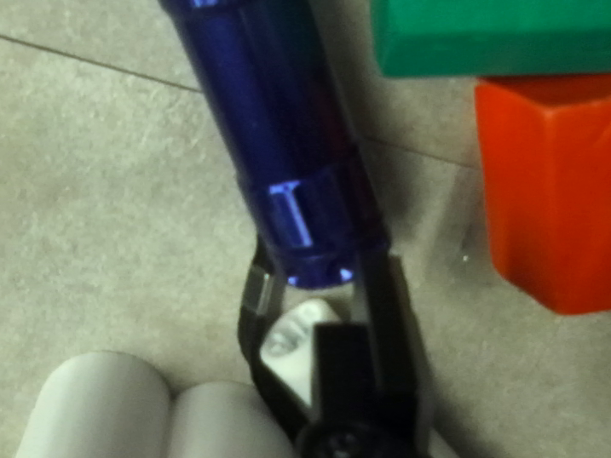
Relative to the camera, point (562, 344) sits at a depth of 21.0 centimeters.
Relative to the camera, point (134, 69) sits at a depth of 17.5 centimeters.
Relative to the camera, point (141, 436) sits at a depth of 19.3 centimeters.
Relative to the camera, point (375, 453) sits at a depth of 10.6 centimeters.
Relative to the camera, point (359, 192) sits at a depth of 16.7 centimeters.
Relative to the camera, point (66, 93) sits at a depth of 17.7 centimeters.
